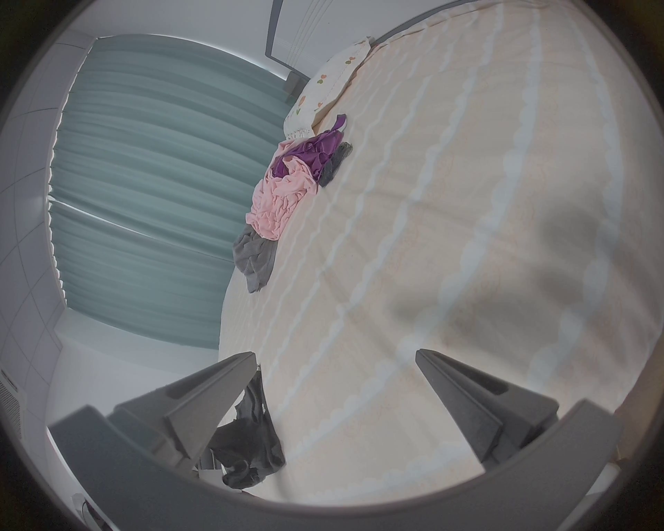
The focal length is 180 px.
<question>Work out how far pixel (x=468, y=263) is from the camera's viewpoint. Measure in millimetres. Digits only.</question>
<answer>103</answer>
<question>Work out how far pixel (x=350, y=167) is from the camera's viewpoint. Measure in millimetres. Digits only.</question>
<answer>268</answer>
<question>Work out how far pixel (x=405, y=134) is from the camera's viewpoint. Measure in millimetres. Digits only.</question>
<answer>182</answer>
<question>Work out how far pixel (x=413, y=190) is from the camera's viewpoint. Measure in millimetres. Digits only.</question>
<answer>157</answer>
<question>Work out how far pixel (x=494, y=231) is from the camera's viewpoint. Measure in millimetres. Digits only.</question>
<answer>92</answer>
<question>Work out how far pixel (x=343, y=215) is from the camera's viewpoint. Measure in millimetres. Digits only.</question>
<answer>246</answer>
